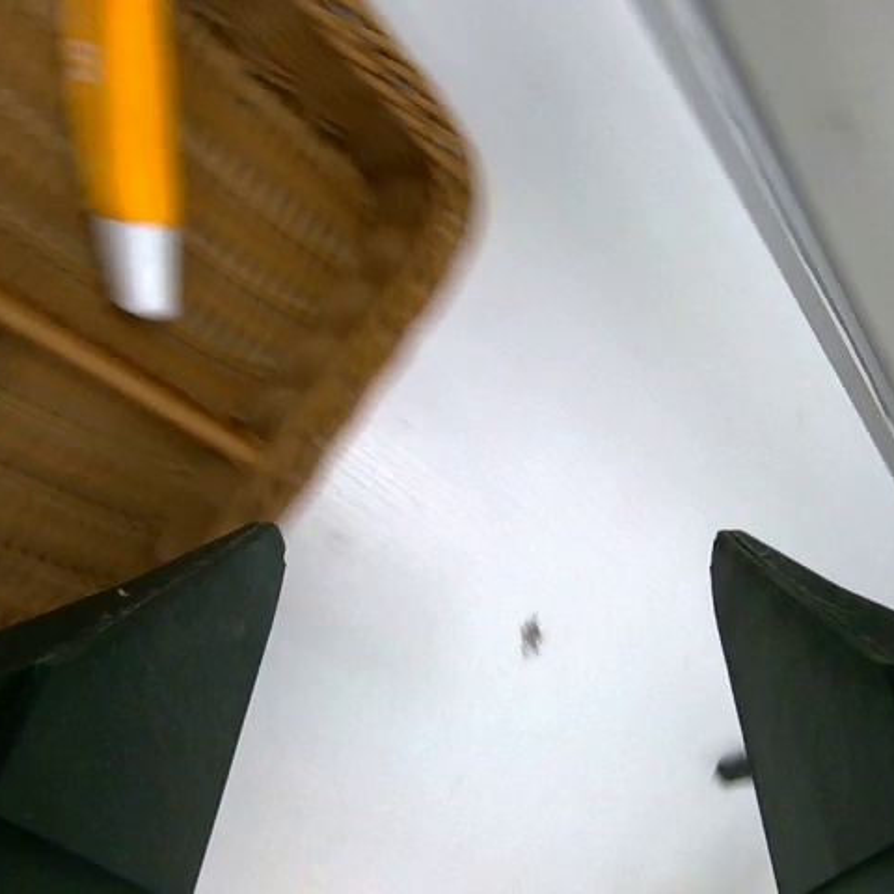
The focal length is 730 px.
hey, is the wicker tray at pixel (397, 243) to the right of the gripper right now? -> No.
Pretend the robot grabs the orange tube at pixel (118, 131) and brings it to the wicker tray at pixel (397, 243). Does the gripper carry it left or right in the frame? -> Right.
